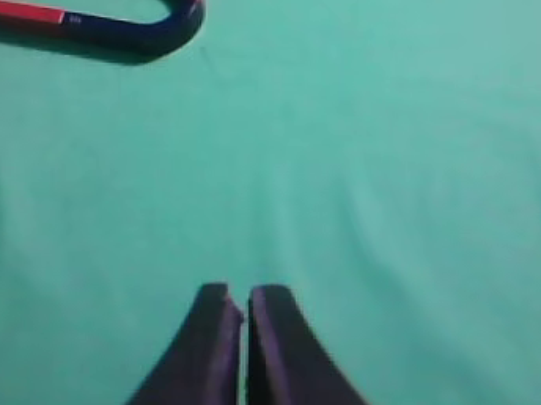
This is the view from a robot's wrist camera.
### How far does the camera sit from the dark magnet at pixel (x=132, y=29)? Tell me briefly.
The camera is 44.8 cm from the dark magnet at pixel (x=132, y=29).

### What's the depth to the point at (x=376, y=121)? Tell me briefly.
About 44.3 cm from the camera.

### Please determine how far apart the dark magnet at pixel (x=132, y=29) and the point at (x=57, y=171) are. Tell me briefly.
Somewhere around 9.5 cm.

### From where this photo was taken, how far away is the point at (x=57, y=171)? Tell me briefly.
That's 43.6 cm.

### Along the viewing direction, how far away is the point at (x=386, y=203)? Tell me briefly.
Depth: 42.9 cm.

